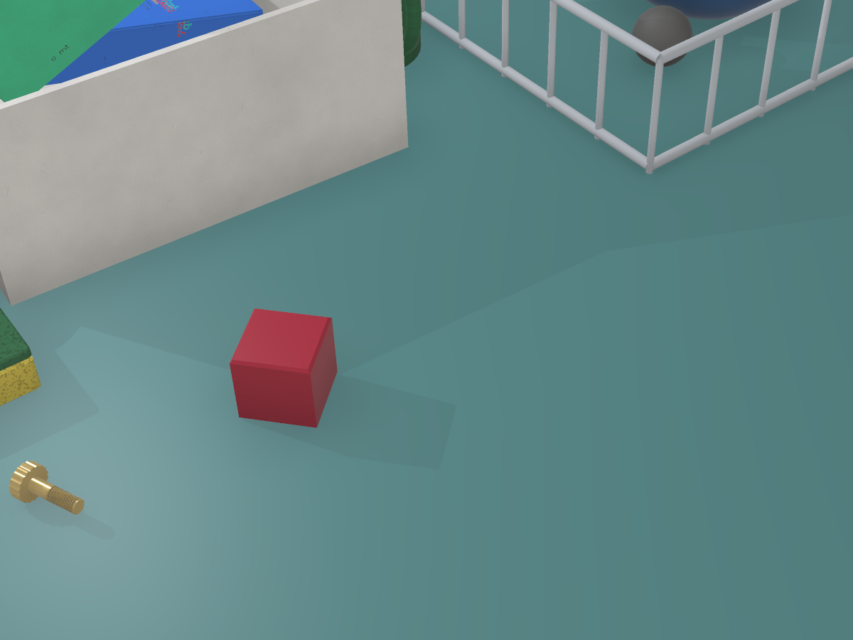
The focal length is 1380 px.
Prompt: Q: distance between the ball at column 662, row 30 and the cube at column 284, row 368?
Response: 38.2 centimeters.

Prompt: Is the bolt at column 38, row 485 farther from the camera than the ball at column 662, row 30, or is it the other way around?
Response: The ball.

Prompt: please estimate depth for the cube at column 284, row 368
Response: 66.3 centimeters.

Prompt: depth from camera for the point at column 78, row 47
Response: 78.2 centimeters.

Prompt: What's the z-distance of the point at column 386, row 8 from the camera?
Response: 79.1 centimeters.

